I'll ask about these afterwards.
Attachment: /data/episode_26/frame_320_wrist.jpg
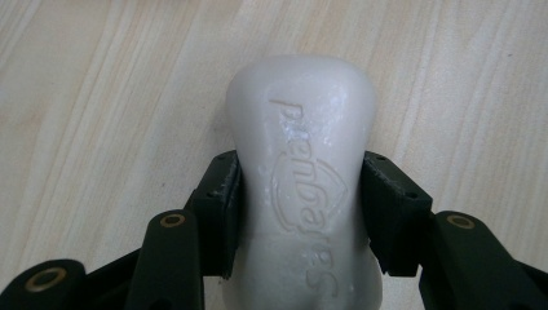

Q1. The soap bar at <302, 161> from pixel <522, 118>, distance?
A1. 4.3 inches.

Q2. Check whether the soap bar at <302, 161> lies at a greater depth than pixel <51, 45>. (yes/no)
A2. No.

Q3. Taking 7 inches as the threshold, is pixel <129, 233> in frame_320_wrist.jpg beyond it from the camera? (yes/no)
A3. No.

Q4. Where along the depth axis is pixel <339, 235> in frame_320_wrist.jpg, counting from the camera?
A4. 2.9 inches.

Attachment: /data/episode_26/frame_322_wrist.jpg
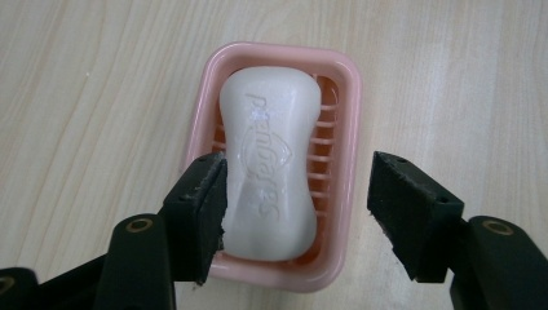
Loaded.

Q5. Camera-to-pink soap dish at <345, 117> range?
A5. 5.5 inches.

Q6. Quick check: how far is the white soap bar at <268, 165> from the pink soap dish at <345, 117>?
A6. 1.9 inches.

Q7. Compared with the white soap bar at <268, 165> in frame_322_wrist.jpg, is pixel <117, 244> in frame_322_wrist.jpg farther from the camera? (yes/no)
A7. No.

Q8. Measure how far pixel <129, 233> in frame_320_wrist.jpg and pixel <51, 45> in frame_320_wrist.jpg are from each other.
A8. 3.8 inches.

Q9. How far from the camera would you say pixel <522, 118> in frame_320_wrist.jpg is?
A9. 4.7 inches.

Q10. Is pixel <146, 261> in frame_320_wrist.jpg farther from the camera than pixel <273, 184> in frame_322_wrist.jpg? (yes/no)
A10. No.

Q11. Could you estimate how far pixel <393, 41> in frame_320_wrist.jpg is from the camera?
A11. 4.9 inches.

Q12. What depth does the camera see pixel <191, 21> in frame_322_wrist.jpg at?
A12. 7.5 inches.

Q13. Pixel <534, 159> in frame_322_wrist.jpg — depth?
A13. 6.3 inches.

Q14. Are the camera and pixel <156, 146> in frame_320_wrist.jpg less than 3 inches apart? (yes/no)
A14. No.

